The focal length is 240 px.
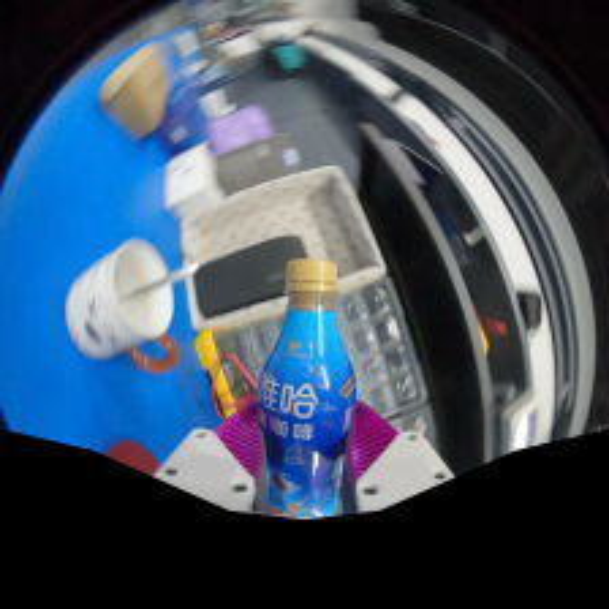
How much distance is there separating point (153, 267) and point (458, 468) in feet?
2.34

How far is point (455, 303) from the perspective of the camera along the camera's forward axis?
333mm

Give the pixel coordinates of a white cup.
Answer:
(118, 294)

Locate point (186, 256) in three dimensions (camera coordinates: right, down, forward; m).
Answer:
(-0.235, -0.091, 0.418)

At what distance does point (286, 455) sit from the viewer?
0.10 metres

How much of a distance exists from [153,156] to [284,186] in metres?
0.30

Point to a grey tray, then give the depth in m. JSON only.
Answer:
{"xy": [322, 199], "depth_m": 0.494}

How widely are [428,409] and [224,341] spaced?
455 mm

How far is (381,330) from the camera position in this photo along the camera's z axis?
0.46 metres

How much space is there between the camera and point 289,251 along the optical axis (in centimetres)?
39.8

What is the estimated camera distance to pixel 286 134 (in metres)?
0.47

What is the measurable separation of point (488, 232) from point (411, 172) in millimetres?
241

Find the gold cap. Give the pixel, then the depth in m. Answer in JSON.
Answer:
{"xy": [314, 275], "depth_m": 0.105}

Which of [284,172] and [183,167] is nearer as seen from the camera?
[183,167]

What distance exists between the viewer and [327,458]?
0.10 m

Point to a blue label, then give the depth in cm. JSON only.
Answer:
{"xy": [297, 414], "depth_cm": 9.5}

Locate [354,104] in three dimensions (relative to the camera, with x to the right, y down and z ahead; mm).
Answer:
(228, -929, 792)

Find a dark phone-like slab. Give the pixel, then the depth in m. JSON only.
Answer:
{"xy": [251, 275], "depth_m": 0.398}

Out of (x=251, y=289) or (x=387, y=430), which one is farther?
(x=251, y=289)

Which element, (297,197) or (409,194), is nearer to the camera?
(409,194)

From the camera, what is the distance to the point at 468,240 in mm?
435

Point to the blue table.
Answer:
(69, 191)

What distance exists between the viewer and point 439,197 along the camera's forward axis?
0.56m
